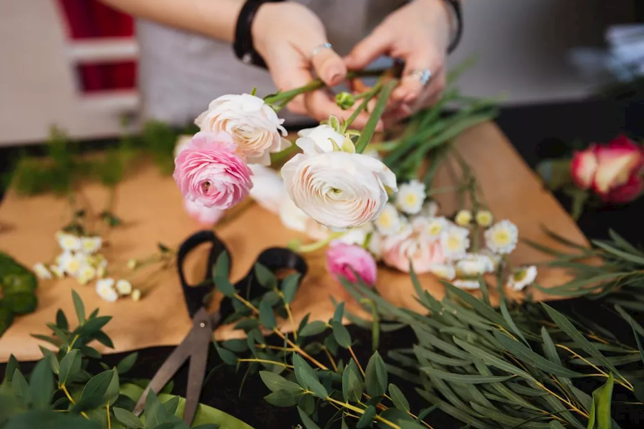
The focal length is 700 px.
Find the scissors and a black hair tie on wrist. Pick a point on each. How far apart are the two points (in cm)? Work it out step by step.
Scissors: pixel (210, 318), depth: about 47.7 cm
Black hair tie on wrist: pixel (448, 0), depth: about 61.0 cm
Difference across the image: about 32.0 cm
Depth difference = 61.0 - 47.7 = 13.3 cm
Distance = sqrt(difference across the image^2 + depth difference^2) = sqrt(32.0^2 + 13.3^2) = 34.7 cm
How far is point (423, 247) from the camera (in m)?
0.512
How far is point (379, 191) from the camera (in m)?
0.355
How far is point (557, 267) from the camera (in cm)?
52.7
